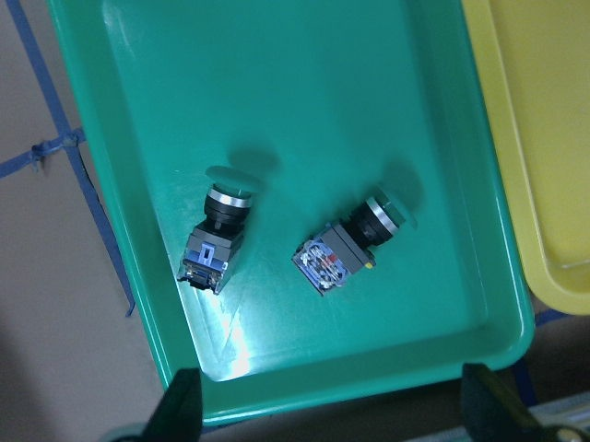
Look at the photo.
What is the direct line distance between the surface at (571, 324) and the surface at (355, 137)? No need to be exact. about 20 cm
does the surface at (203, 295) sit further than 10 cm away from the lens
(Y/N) Y
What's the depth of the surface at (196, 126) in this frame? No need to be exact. about 30 cm
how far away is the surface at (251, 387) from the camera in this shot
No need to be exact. about 31 cm
